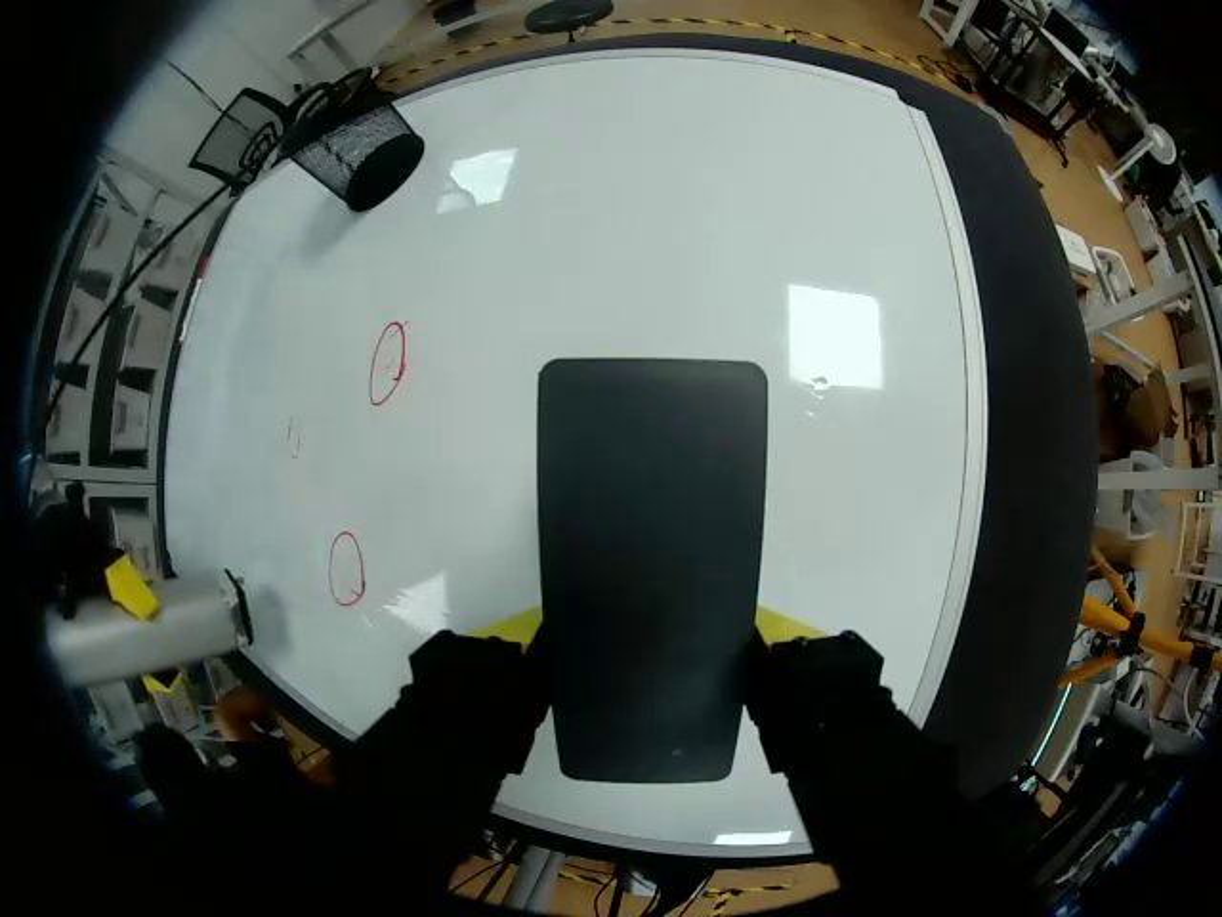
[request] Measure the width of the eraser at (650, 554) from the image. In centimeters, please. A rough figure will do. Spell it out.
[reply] Five centimetres
